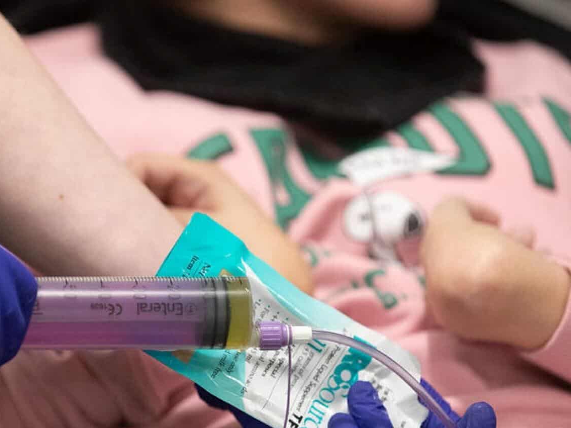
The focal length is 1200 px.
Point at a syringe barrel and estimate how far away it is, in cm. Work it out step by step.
Pixel: (142, 314)
Edge pixels: (32, 314), (251, 312)
Size in the image = √((251 − 32)² + (314 − 312)²) = 219 px
True size ≈ 9.6 cm
Depth = focal length × true size ÷ size in the image = 1200 × 9.6 ÷ 219 = 52.6 cm
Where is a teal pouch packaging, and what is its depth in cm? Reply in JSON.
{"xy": [307, 359], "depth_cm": 54.1}
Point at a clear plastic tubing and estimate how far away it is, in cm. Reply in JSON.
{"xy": [424, 398], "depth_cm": 53.9}
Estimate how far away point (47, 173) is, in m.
0.564
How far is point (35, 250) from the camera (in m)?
0.572
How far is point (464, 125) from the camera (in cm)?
77.6
